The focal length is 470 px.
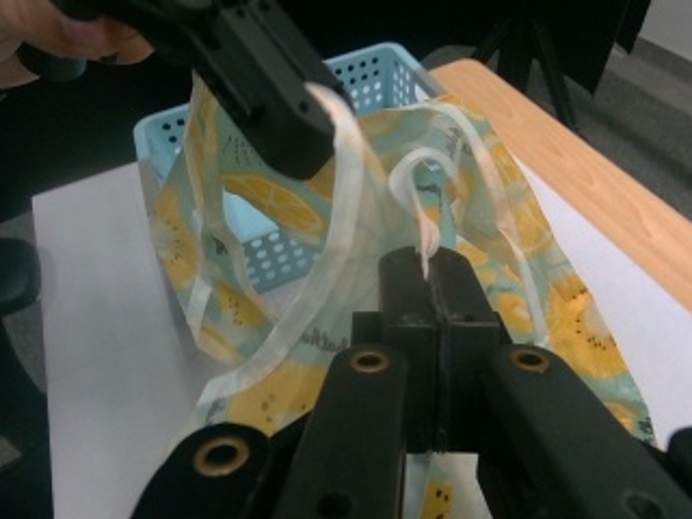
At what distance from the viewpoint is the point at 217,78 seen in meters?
0.117

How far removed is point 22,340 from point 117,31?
120.1 cm

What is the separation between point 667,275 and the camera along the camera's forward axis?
41.1cm

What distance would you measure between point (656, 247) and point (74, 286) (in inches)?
22.25

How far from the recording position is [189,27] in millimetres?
112

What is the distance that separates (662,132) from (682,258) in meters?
1.254

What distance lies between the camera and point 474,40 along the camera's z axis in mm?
1479

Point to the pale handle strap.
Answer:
(403, 182)

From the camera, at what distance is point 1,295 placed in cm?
44.8

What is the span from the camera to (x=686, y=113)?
1435 mm

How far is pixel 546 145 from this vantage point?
537mm

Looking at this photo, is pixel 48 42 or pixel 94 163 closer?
pixel 48 42

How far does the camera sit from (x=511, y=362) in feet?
0.225

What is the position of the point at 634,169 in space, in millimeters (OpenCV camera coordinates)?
(854, -266, 1327)

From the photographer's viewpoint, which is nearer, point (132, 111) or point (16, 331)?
point (16, 331)

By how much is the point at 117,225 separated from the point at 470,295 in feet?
1.663

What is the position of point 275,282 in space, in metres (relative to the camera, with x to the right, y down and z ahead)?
(-0.063, 0.021, 0.433)

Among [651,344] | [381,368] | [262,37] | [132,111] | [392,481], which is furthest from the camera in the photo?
[132,111]
